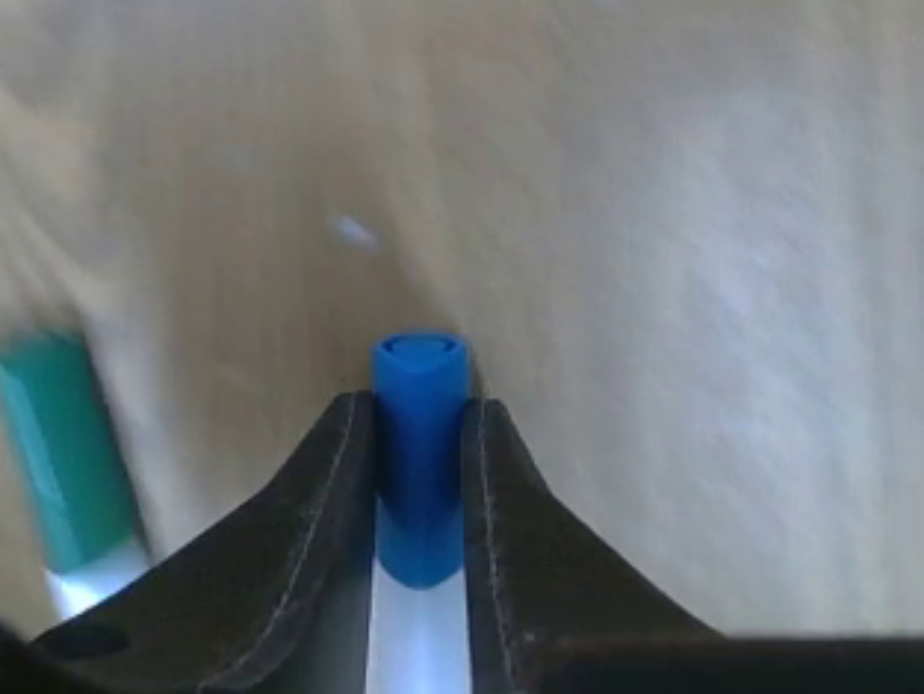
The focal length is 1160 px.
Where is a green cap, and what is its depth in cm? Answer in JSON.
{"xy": [45, 382], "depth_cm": 14.7}
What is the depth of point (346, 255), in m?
0.15
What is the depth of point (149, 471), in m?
0.15
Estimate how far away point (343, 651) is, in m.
0.10
